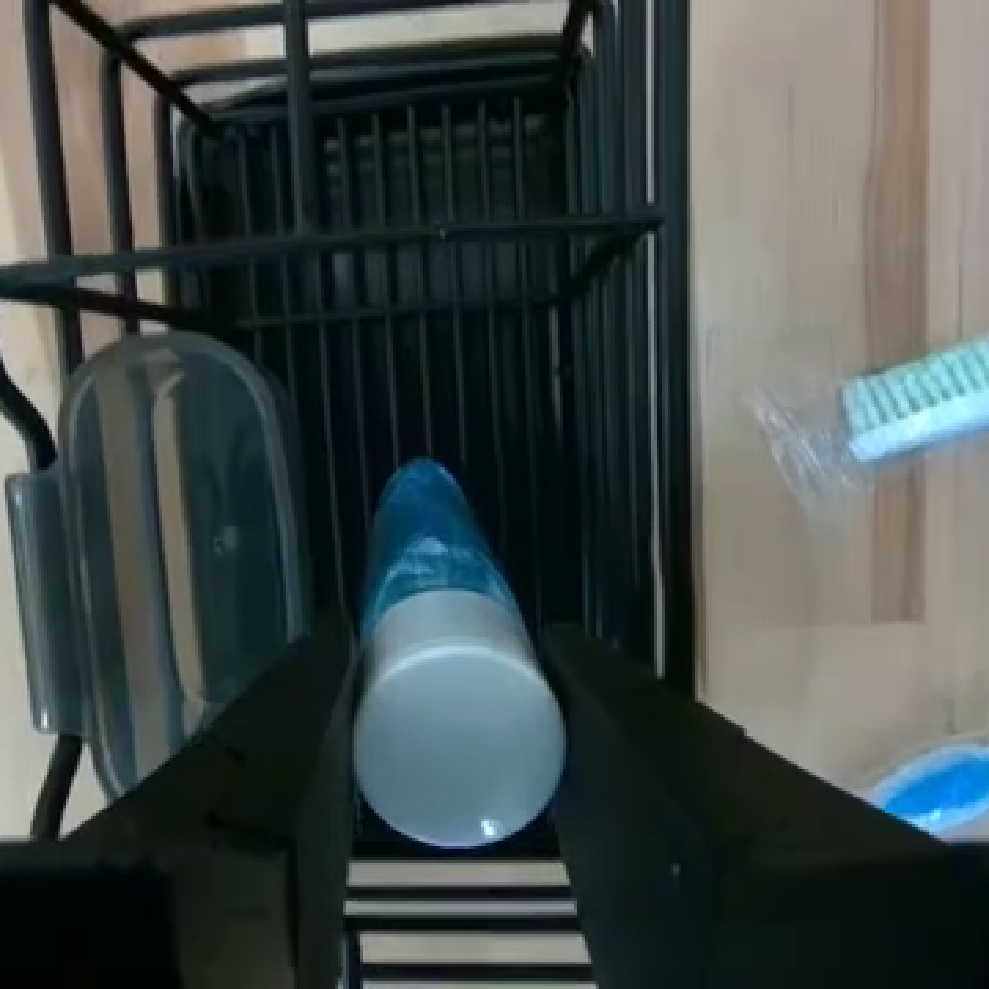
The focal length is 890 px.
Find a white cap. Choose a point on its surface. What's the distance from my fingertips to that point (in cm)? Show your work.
Where the fingertips would meet: at (447, 658), depth ≈ 11.0 cm
White cap: at (457, 737), depth ≈ 8.5 cm
Forward = object depth - fingertip depth = 8.5 - 11.0 = -2.5 cm
Right of the fingertips ≈ -0.1 cm
Down from the fingertips ≈ 0.3 cm
Straight-line distance = √(forward² + right² + down²) = √((-2.5)² + (-0.1)² + 0.3²) = 2.5 cm
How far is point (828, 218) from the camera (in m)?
0.196
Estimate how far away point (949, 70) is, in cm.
19.2
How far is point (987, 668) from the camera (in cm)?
20.1
